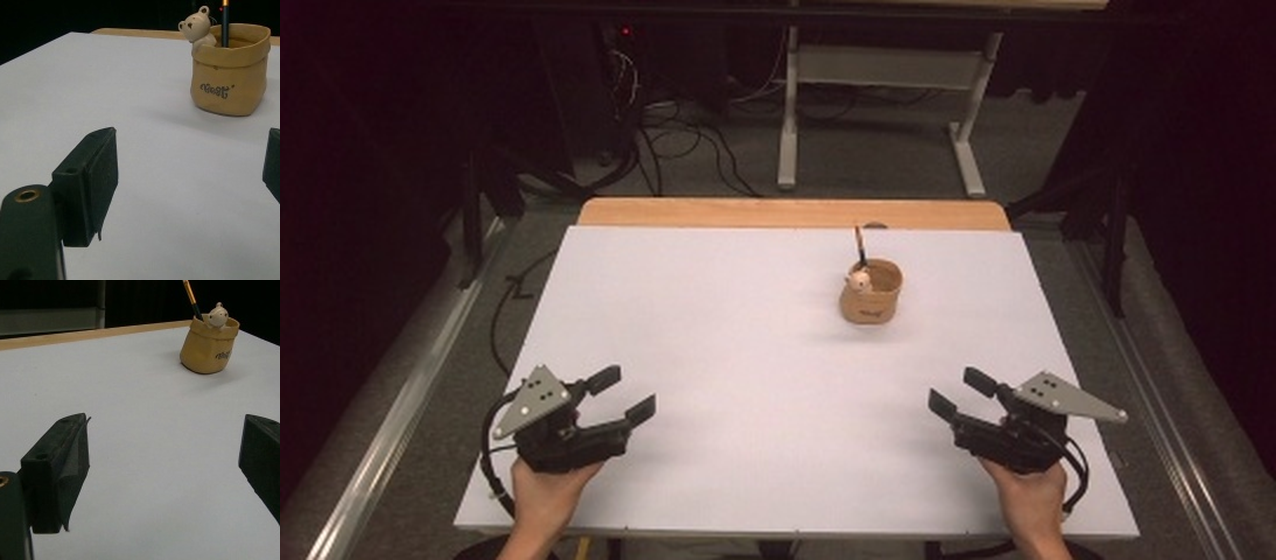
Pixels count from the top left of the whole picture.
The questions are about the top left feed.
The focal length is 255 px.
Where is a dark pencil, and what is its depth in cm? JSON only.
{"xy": [225, 20], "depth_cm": 26.2}
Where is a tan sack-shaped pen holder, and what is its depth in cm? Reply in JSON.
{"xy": [229, 70], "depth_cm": 24.1}
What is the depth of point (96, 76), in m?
0.42
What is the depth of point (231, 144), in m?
0.25
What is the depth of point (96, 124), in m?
0.31
